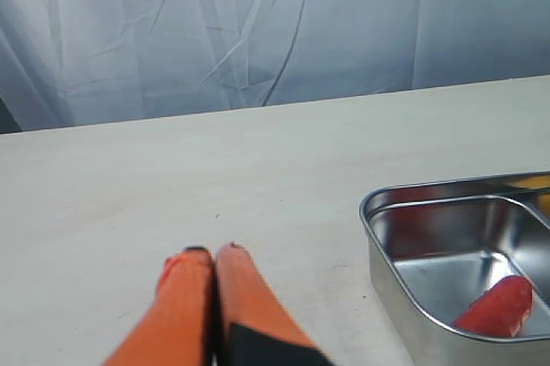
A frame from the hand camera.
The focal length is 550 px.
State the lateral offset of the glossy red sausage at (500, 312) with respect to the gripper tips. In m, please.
About 0.181 metres to the right.
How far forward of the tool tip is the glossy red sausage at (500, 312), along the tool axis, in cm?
Roughly 18.5 centimetres.
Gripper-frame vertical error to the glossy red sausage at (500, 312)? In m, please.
Go 0.148 metres down.
